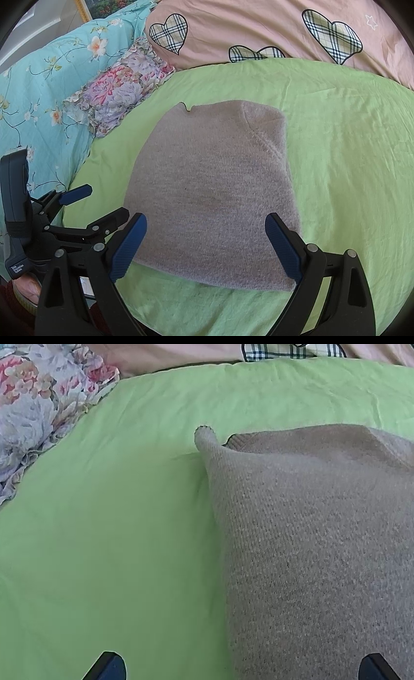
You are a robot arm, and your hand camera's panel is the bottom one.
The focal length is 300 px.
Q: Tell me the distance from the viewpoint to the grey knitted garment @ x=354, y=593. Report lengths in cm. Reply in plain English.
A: Relative to the camera, the grey knitted garment @ x=354, y=593 sits at a depth of 13.6 centimetres.
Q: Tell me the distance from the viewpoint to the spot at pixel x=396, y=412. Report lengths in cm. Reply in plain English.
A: Relative to the camera, the spot at pixel x=396, y=412 sits at a depth of 38.2 centimetres.
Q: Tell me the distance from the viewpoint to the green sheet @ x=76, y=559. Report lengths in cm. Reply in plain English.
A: Relative to the camera, the green sheet @ x=76, y=559 sits at a depth of 26.0 centimetres.
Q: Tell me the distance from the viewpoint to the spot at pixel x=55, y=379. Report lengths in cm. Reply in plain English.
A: Relative to the camera, the spot at pixel x=55, y=379 sits at a depth of 46.7 centimetres.
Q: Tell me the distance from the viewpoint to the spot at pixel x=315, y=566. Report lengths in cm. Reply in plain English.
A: Relative to the camera, the spot at pixel x=315, y=566 sits at a depth of 14.6 centimetres.
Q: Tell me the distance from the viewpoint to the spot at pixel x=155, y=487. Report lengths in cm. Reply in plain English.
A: Relative to the camera, the spot at pixel x=155, y=487 sits at a depth of 32.0 centimetres.
